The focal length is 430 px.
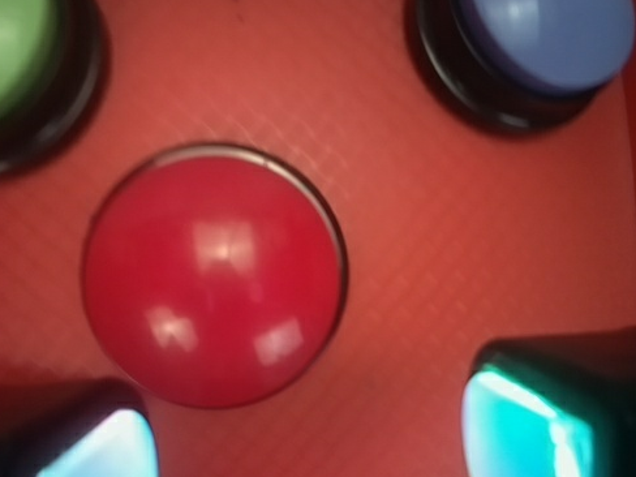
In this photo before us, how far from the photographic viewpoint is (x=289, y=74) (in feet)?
0.51

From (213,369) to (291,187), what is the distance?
5.5 centimetres

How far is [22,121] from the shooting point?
12.2 cm

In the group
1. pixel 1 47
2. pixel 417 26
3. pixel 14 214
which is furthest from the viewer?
pixel 417 26

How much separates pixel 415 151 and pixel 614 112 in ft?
0.32

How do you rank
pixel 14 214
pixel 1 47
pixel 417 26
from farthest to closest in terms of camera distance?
pixel 417 26 > pixel 14 214 > pixel 1 47

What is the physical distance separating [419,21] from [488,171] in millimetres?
62

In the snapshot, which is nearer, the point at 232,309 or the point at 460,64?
the point at 232,309

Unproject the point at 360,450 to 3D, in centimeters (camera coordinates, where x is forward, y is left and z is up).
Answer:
(15.5, -1.6, -7.8)

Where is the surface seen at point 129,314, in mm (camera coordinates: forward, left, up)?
(110, 49, -20)

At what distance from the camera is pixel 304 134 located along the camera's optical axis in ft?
0.51

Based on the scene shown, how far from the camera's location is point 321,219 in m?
0.12

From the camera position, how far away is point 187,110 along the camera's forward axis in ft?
0.48

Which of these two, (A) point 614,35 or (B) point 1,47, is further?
(A) point 614,35

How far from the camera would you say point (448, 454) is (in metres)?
0.16

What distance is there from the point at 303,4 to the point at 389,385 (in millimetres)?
143

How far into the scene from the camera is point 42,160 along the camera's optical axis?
13.8 cm

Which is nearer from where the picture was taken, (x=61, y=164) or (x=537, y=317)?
(x=61, y=164)

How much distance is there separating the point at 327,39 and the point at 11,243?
0.13 m

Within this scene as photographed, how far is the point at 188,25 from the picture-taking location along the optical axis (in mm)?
148

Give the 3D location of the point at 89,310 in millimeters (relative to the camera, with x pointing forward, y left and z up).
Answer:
(113, 62, -19)

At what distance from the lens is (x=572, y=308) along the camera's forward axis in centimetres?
17.5

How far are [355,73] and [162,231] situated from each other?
3.67 inches
